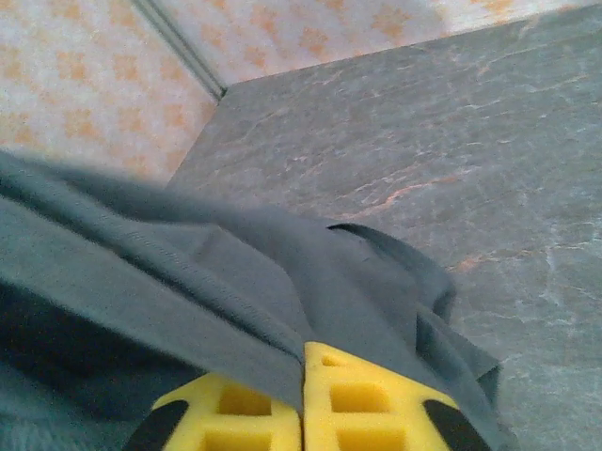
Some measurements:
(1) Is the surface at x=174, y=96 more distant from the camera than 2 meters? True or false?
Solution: False.
